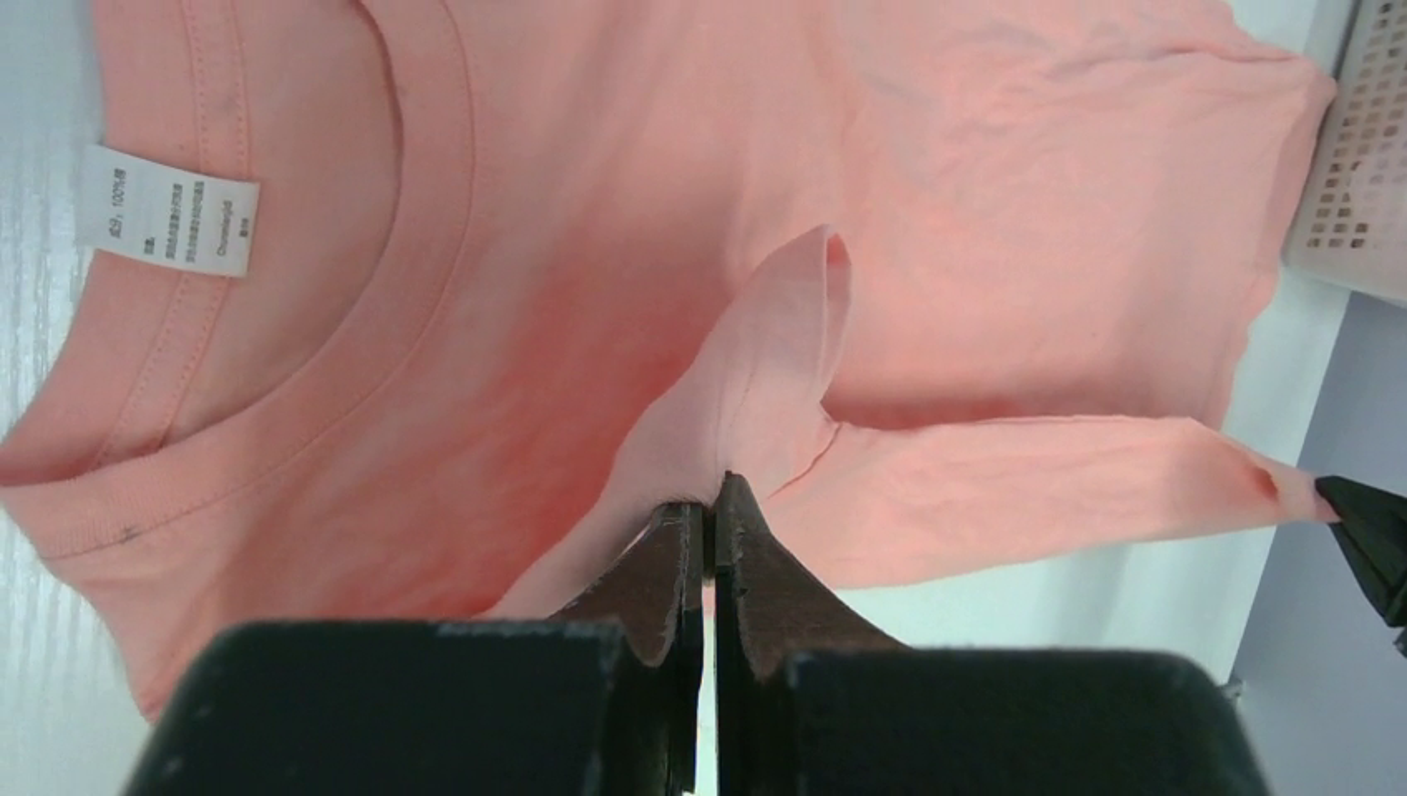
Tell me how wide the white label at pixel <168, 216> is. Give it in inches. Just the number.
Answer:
1.0
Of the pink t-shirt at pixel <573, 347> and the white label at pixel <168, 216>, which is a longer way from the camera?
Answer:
pink t-shirt
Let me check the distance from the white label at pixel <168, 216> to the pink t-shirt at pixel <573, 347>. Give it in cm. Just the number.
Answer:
11.7
